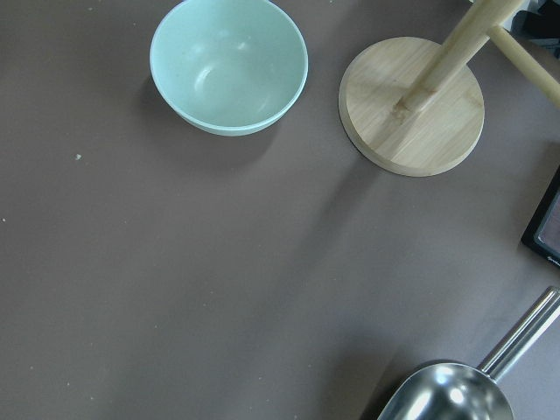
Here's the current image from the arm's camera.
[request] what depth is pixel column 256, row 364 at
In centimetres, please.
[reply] Around 34.4cm.
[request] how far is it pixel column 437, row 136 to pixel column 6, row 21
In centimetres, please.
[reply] Estimated: 43.7cm.
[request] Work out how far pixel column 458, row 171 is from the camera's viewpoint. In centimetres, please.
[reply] Pixel column 458, row 171 sits about 40.4cm away.
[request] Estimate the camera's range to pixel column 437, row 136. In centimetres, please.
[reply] 39.8cm, roughly.
